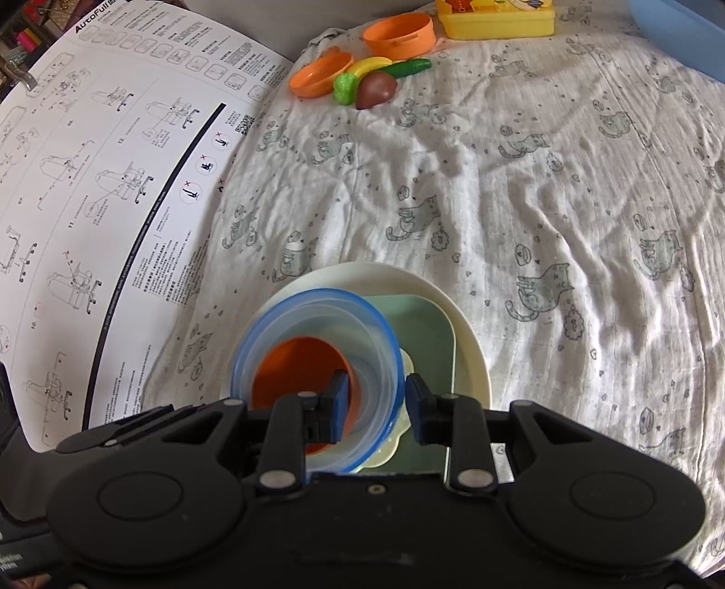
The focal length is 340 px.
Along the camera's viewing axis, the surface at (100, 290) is 0.305 meters out.
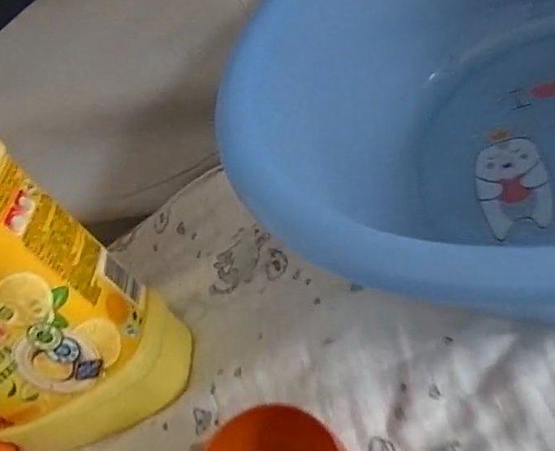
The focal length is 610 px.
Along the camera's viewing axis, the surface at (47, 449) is 0.334 meters out.
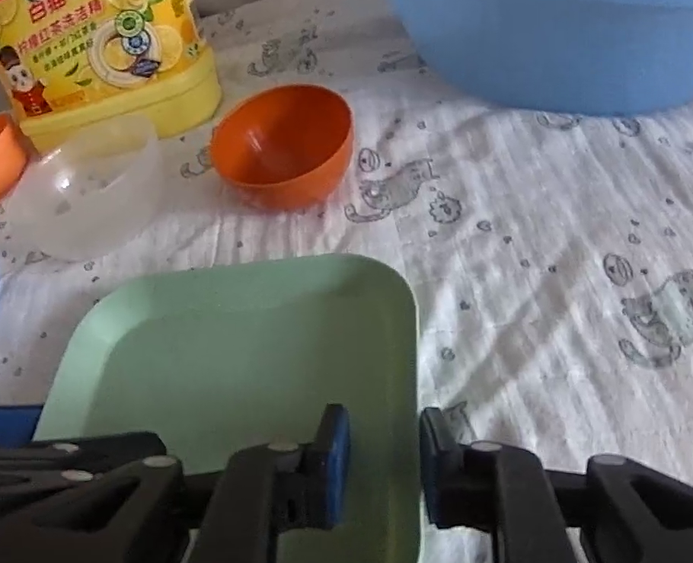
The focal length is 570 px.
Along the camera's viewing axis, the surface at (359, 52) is 0.355 meters out.
